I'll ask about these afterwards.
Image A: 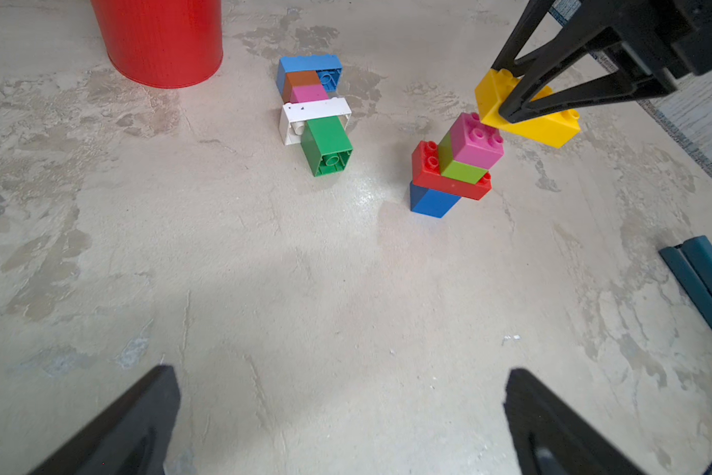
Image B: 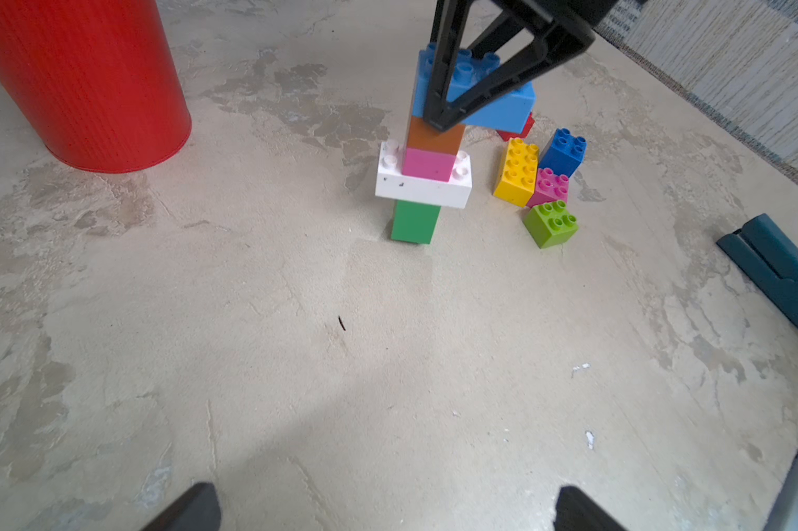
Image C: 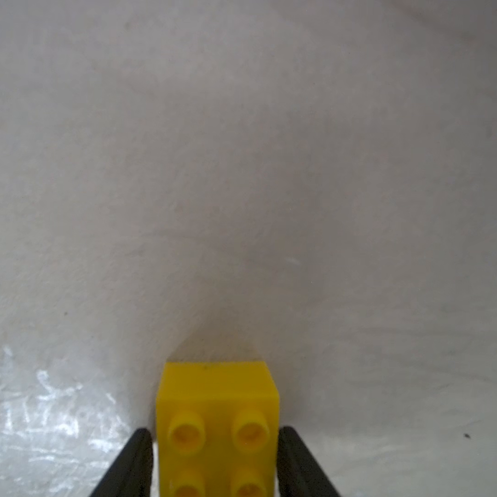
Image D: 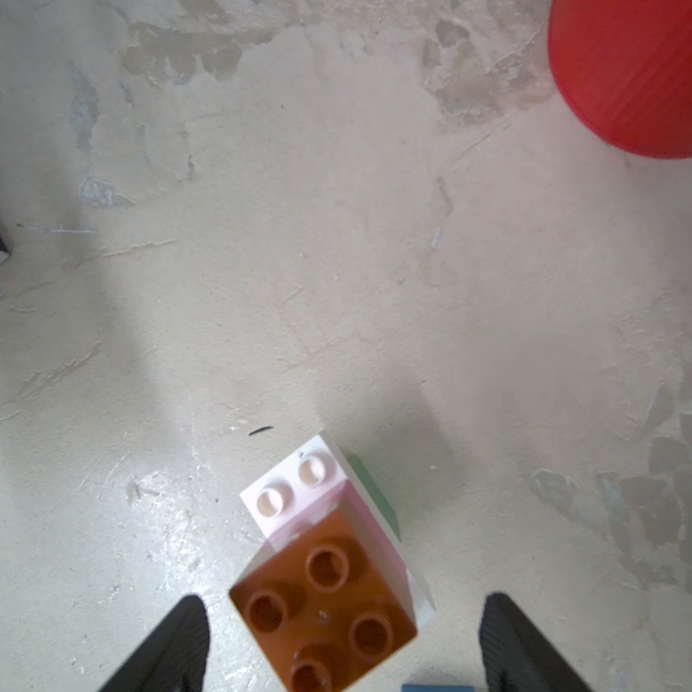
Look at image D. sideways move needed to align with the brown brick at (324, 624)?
5 mm to the left
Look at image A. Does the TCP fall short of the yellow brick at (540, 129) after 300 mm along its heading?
no
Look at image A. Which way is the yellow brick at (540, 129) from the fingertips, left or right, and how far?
136 mm to the right
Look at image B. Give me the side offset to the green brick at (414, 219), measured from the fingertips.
16 mm to the right
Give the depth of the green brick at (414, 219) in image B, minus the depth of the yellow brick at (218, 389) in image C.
181 mm
